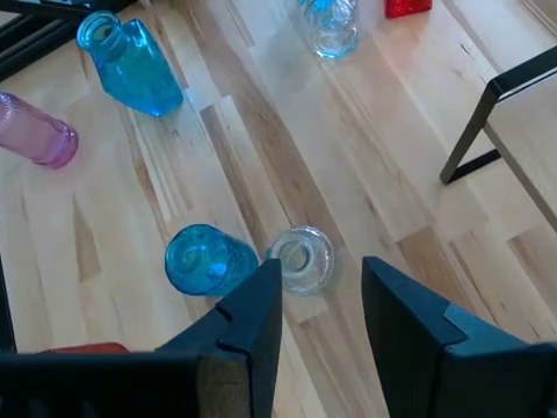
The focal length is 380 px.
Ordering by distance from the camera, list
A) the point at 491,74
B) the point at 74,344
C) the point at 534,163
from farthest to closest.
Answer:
the point at 74,344
the point at 491,74
the point at 534,163

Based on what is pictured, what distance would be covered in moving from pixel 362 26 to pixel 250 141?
7.53 inches

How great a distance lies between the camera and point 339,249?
386 millimetres

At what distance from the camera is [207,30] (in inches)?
19.73

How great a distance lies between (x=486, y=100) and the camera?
219mm

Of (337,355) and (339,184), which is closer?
(337,355)

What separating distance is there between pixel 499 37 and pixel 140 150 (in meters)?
0.434

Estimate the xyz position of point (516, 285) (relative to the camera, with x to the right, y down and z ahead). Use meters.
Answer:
(0.217, 0.069, 0.336)

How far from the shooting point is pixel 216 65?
0.483m

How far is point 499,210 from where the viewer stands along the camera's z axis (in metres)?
0.355

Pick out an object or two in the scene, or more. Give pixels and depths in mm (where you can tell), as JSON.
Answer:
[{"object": "black shelf leg", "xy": [465, 138], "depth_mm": 273}, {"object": "clear vase", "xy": [303, 258]}, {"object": "blue vase", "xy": [203, 258], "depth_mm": 318}]

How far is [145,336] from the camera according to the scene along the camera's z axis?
41.5 centimetres

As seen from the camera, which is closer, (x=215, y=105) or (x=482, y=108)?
(x=482, y=108)

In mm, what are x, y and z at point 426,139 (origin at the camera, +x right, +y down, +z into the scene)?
(155, -72, 390)

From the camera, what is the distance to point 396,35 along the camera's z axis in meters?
0.429

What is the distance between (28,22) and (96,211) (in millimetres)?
331

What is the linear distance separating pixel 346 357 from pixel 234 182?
0.220 metres

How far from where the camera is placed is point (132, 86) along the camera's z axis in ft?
1.346
